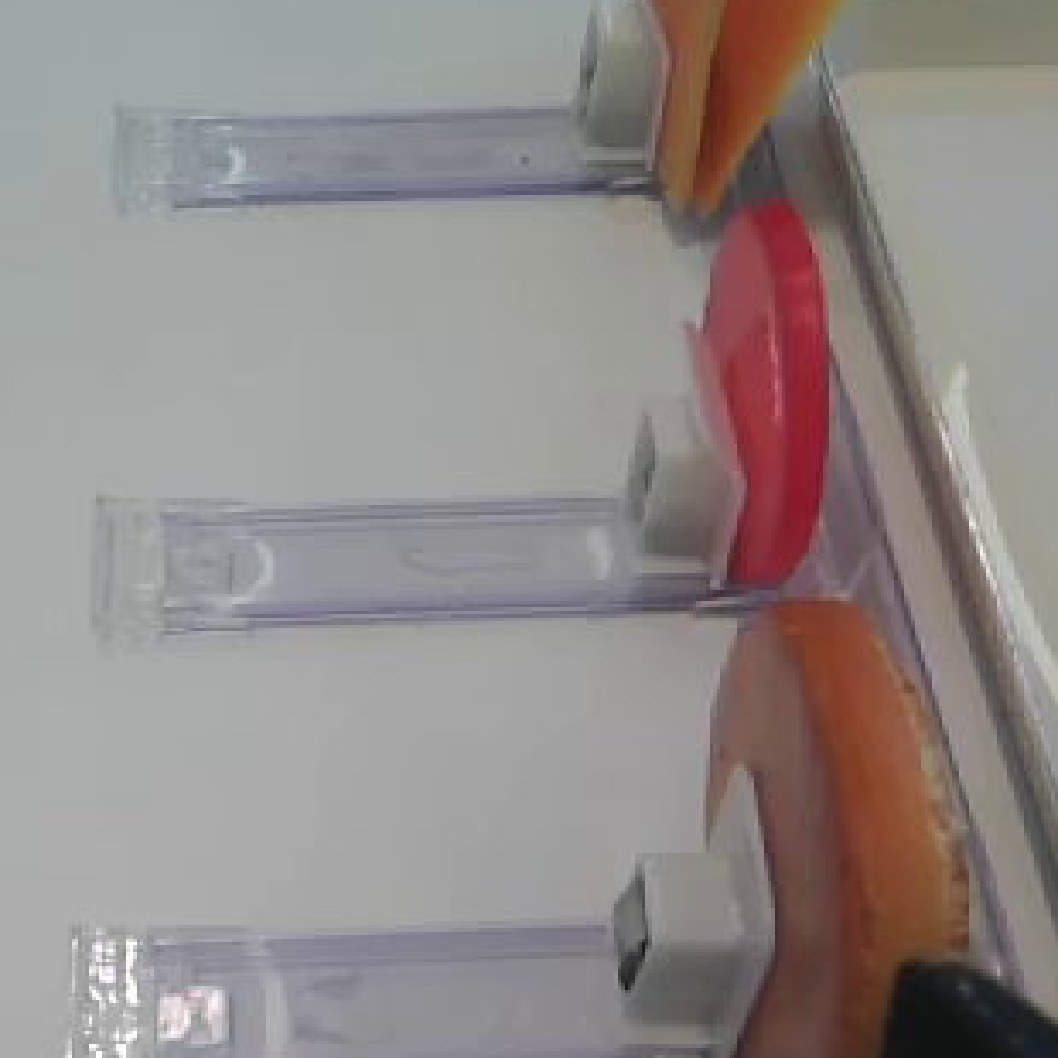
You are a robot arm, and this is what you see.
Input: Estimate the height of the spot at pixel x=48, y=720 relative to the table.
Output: 0mm.
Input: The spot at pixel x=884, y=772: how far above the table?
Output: 96mm.
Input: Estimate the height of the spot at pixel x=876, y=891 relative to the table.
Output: 92mm.
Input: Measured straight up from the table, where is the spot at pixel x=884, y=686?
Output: 95mm.
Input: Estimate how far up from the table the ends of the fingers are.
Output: 199mm.
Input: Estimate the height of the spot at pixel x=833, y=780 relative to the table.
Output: 92mm.
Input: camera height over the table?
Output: 314mm.
